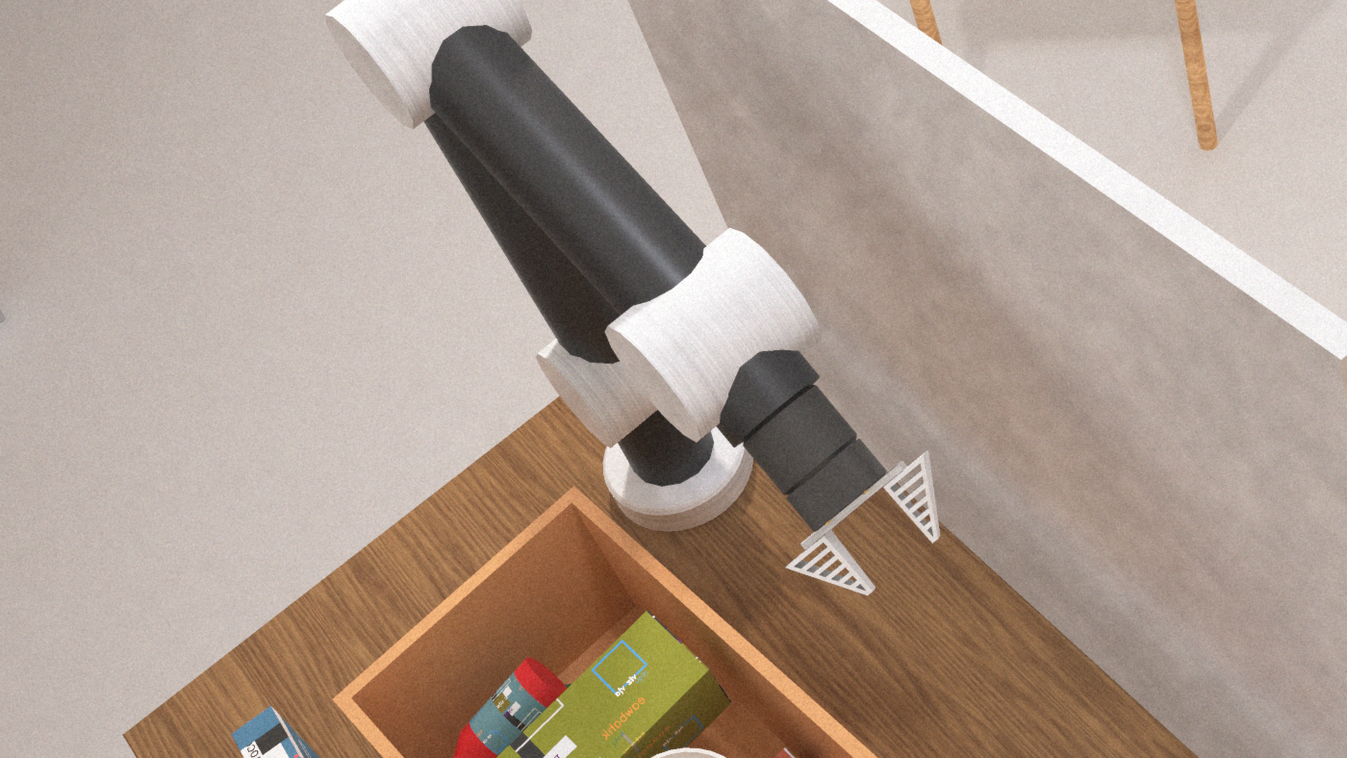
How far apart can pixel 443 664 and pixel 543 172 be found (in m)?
0.467

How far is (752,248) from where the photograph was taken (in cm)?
144.8

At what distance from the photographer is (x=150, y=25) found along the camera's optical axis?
4.198 meters

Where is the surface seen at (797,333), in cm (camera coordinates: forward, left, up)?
(145.1, -8.5, 3.1)

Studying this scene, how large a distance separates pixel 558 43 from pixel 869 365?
1963mm

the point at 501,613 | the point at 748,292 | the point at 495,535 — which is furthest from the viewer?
the point at 495,535

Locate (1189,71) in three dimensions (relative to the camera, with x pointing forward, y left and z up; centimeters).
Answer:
(306.0, -74.7, 44.5)

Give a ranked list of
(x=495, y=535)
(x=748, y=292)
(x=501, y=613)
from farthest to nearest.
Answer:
(x=495, y=535) > (x=501, y=613) > (x=748, y=292)

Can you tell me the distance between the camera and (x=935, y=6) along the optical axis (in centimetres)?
354.9

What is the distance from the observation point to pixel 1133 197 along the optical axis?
1.241 m

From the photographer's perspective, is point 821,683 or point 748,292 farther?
point 821,683

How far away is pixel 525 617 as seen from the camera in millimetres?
1774

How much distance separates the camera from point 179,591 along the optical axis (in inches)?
129.38

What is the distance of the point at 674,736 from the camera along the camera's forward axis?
1.630 meters

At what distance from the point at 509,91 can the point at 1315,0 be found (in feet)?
7.071

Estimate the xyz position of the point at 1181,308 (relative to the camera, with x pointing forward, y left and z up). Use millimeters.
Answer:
(1265, -304, 42)

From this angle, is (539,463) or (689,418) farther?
(539,463)

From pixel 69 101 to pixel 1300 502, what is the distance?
3286mm

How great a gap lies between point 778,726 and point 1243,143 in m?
1.780

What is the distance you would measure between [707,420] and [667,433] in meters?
0.390

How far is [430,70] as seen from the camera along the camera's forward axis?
1512mm

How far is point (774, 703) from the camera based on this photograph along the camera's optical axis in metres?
1.633
